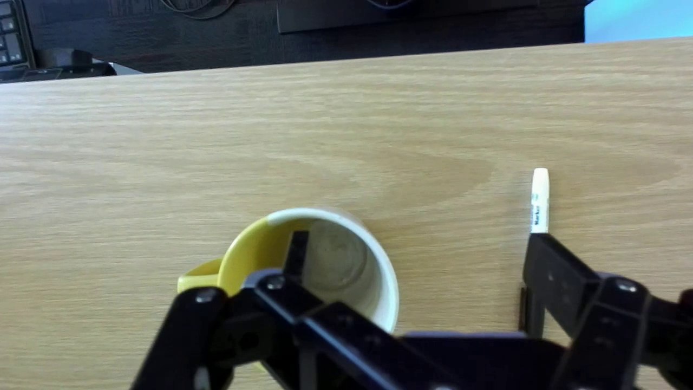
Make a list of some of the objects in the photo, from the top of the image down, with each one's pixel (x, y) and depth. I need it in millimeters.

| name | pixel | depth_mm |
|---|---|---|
| white marker pen | [540, 187] | 288 |
| yellow and white mug | [344, 262] | 315 |

